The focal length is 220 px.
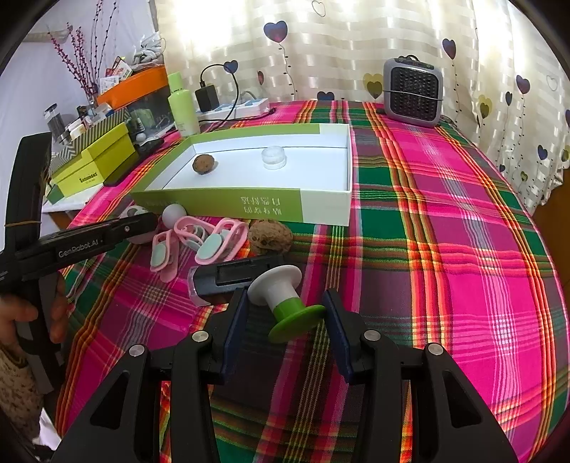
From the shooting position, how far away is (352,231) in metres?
0.169

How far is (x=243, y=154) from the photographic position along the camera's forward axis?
28.6cm

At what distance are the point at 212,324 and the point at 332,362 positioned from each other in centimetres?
7.0

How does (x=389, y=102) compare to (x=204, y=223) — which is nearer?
(x=204, y=223)

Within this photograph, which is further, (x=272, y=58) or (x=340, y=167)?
(x=272, y=58)

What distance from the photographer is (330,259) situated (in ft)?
0.507

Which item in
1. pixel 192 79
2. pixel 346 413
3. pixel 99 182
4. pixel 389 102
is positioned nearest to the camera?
pixel 346 413

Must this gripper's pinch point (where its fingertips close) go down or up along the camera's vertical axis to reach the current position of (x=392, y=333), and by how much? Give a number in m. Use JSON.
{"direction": "down", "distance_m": 0.020}

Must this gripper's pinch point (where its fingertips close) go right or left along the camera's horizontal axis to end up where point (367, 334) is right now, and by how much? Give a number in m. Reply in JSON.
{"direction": "right", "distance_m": 0.032}

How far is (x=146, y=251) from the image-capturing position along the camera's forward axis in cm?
18.9

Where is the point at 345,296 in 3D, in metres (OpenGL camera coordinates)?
(0.040, -0.037, -0.134)

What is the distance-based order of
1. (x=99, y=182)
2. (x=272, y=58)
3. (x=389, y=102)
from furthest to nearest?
1. (x=272, y=58)
2. (x=99, y=182)
3. (x=389, y=102)

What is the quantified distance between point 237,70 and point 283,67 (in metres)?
0.152

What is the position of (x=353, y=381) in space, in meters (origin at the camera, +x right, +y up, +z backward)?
(0.025, -0.051, -0.064)

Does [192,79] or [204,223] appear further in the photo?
[192,79]

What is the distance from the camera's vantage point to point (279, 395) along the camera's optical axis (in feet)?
0.323

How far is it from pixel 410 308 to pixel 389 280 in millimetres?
25

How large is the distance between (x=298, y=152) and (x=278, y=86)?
377 mm

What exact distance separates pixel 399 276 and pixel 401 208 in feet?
0.245

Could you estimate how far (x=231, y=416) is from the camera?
9.1 centimetres

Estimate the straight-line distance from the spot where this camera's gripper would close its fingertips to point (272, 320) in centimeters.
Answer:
1.6

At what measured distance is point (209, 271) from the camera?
137 mm

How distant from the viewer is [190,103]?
35.4 cm

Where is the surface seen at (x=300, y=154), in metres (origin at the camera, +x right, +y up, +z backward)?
(0.021, 0.108, -0.264)

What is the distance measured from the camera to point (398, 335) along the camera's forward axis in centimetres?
11.0

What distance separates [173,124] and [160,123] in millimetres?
46

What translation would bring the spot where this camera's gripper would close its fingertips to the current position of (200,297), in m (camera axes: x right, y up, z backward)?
(-0.054, -0.001, -0.002)
